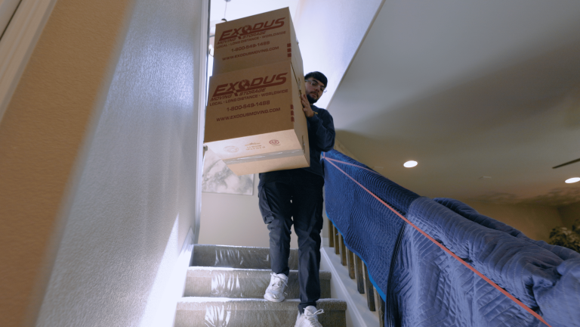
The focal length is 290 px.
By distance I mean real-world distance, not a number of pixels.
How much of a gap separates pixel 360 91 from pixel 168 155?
1534mm

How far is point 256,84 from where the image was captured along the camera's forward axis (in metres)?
1.06

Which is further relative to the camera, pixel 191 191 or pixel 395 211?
pixel 191 191

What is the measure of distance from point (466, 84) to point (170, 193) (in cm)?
198

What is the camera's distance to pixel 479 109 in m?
2.28

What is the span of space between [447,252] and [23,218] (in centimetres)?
71

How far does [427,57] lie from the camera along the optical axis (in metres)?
1.81

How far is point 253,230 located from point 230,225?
264 mm

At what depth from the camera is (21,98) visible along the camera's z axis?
45 cm

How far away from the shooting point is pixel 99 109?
20.4 inches

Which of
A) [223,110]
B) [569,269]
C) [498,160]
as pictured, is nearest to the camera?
[569,269]

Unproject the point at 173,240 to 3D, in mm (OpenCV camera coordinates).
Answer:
(-513, 337, 1292)

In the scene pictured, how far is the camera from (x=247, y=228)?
3.37 m

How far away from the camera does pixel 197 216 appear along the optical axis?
2055mm

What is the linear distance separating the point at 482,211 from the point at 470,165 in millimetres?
1960

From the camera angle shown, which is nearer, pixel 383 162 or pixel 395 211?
pixel 395 211

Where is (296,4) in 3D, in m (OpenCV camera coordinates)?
(0.08, -1.96, 3.64)

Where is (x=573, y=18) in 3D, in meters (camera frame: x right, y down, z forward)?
(1.39, -0.71, 1.44)

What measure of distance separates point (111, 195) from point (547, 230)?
20.8ft

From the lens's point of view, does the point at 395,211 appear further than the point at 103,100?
Yes

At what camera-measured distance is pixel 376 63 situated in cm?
189

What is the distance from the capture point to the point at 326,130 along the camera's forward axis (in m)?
1.42

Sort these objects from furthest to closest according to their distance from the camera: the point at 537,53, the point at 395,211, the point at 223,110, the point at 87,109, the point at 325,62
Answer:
the point at 325,62, the point at 537,53, the point at 223,110, the point at 395,211, the point at 87,109
